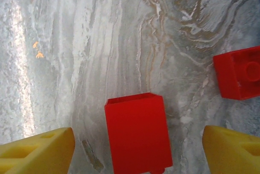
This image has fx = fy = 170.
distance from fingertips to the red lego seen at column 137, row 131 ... 0.6 centimeters
